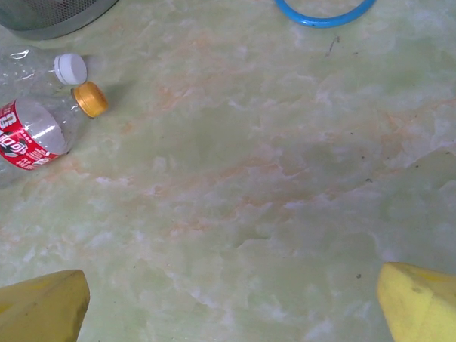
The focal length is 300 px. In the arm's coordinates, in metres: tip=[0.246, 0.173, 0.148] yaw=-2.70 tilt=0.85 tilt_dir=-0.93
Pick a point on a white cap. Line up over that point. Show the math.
White cap: at (71, 69)
Where the gripper would land: (273, 283)
Offset right in the picture ≈ -0.187 m
Offset up in the picture ≈ 0.210 m
Picture right, in the arm's axes = (cos(yaw), sin(yaw)) = (cos(-2.70), sin(-2.70)) = (-0.904, -0.427)
Picture up, in the arm's axes = (-sin(yaw), cos(yaw)) = (0.427, -0.904)
Move = offset right · picture right + offset up · picture up = -0.187 · (-0.904, -0.427) + 0.210 · (0.427, -0.904) = (0.259, -0.110) m
Target = tip + move = (0.246, 0.173) + (0.259, -0.110) = (0.505, 0.063) m
Length of the move = √(0.259² + (-0.110)²) = 0.281 m
Lined up before moving (within 0.02 m)? 0.281 ≥ 0.02, so no
